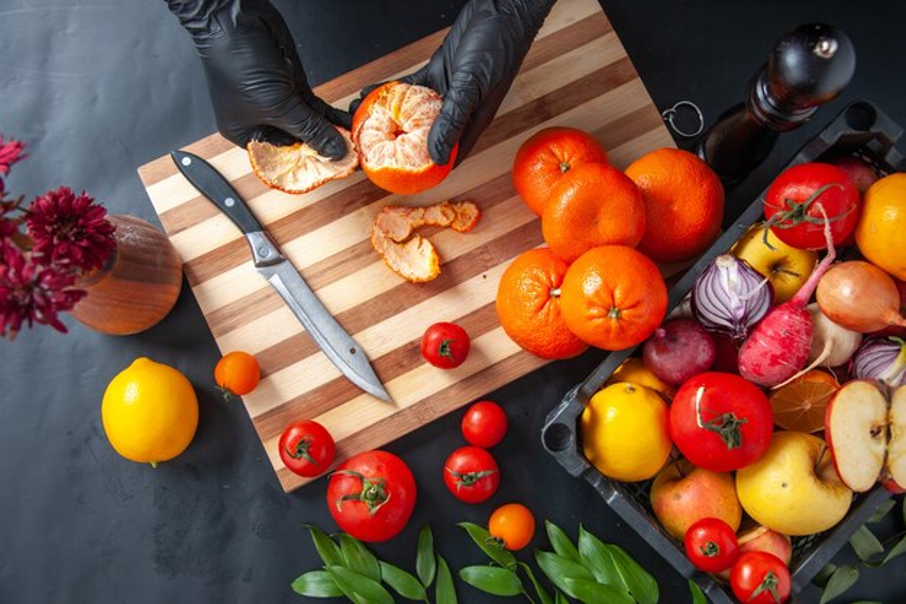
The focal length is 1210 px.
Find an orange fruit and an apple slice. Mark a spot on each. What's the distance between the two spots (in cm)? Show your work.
Orange fruit: pixel (678, 203), depth ~ 84.5 cm
Apple slice: pixel (858, 433), depth ~ 76.9 cm
Gap across the image ~ 18.3 cm
Depth gap = 84.5 - 76.9 = 7.6 cm
Straight-line distance = sqrt(gap across the image**2 + depth gap**2) = sqrt(18.3**2 + 7.6**2) = 19.8 cm
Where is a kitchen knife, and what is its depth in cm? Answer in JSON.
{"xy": [282, 275], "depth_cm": 91.8}
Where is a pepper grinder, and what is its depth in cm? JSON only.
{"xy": [779, 99], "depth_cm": 81.0}
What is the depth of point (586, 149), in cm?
86.8
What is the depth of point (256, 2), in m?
0.867
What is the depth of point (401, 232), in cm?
92.5
